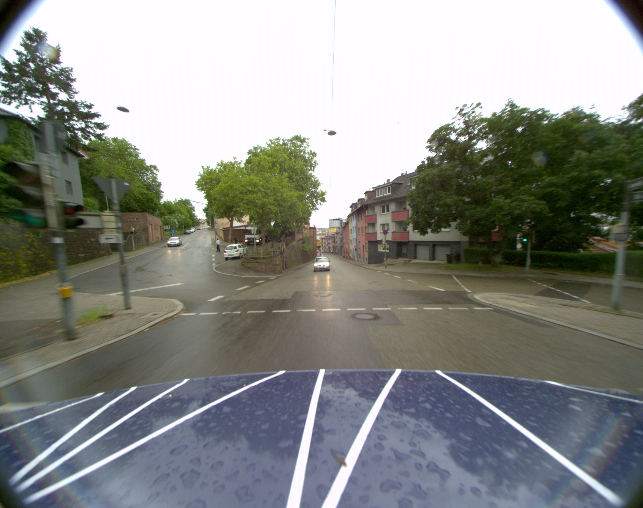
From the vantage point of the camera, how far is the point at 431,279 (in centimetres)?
1599

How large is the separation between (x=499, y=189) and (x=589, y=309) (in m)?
8.37

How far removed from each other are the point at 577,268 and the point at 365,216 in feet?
89.6

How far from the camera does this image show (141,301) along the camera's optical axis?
8.91m

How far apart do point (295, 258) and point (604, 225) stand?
123ft

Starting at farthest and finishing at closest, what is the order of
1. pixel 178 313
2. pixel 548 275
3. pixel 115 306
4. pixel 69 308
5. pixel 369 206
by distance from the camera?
pixel 369 206
pixel 548 275
pixel 115 306
pixel 178 313
pixel 69 308

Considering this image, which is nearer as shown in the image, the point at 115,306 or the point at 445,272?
the point at 115,306

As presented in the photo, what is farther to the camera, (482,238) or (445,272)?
(445,272)

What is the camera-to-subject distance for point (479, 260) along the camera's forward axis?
2102 cm

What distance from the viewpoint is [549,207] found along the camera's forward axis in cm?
1307

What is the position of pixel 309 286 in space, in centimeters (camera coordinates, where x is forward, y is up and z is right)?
(1226, -162, -74)

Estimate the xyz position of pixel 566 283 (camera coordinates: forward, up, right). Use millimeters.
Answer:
(13520, -1639, 14582)

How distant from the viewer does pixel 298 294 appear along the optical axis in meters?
9.82

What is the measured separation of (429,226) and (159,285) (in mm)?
19193

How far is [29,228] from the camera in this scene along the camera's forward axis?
150 inches

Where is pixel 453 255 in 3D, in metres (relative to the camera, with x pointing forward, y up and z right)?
(22.75, 0.07, 13.22)

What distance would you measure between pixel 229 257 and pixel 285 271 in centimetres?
622

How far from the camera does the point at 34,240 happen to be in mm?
3900

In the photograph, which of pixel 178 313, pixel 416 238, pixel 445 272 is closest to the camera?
pixel 178 313

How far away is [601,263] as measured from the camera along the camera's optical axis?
46.2 feet

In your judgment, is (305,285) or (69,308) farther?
(305,285)

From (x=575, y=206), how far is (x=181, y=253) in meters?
35.2

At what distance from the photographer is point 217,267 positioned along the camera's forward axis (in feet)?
65.6
